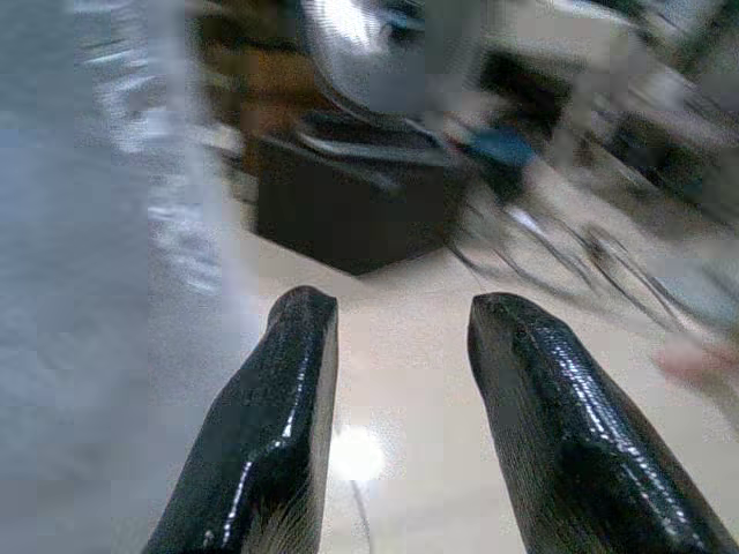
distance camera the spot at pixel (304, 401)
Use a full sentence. The camera's distance to the spot at pixel (304, 401) comes out to 63 millimeters.
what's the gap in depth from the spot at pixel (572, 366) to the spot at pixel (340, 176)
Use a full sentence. Relative to the camera, the spot at pixel (340, 176) is deeper than the spot at pixel (572, 366) by 967 millimeters.
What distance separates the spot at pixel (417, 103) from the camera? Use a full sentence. The spot at pixel (417, 103) lies at roughly 1054 millimeters from the camera.
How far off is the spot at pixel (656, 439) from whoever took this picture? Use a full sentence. In this image, the depth of the spot at pixel (656, 439) is roughly 64 millimeters.
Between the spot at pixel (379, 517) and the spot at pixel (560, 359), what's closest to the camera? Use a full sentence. Of the spot at pixel (379, 517) and the spot at pixel (560, 359), the shallower in depth is the spot at pixel (560, 359).
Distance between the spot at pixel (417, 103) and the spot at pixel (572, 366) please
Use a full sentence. Measured in 3D, the distance from the spot at pixel (417, 103) to the spot at pixel (572, 366) is 1068 millimeters.
